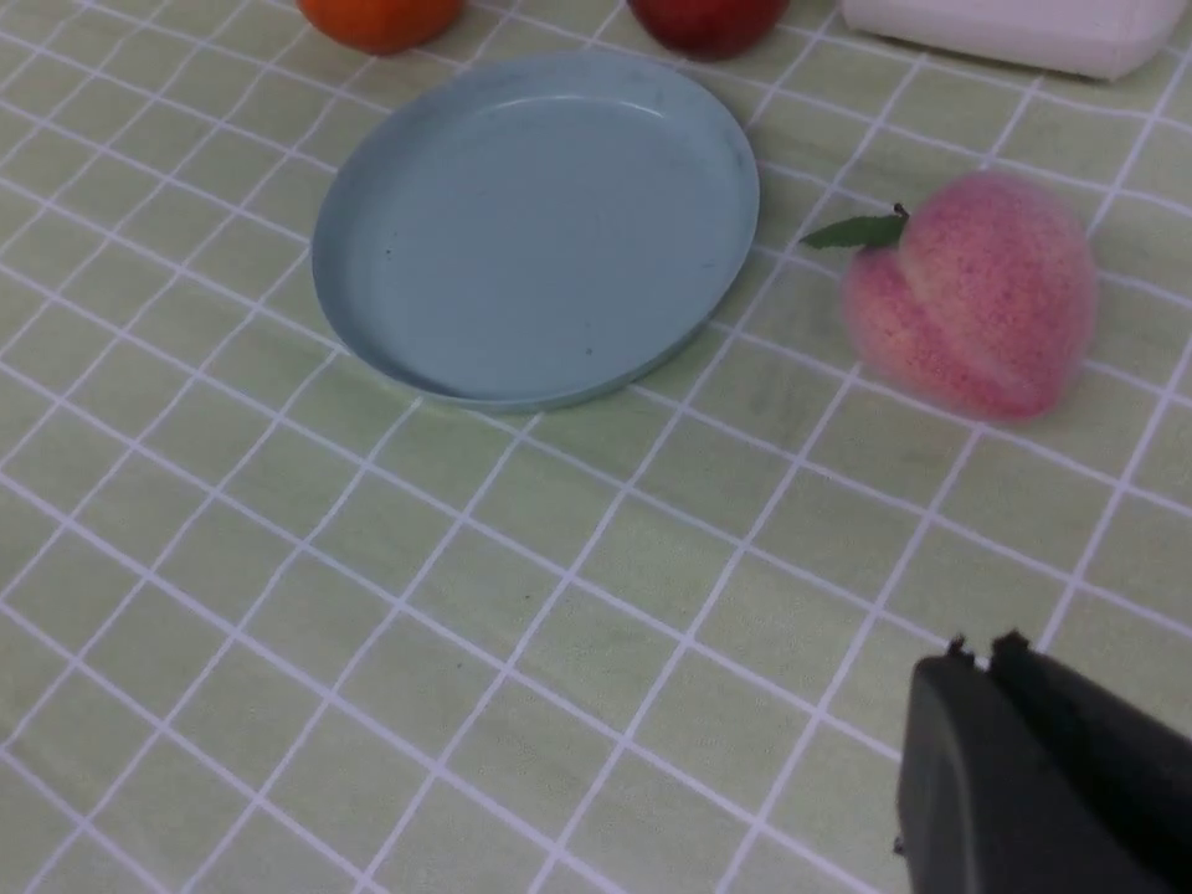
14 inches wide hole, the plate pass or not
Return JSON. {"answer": true}
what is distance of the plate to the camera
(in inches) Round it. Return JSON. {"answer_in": 19}
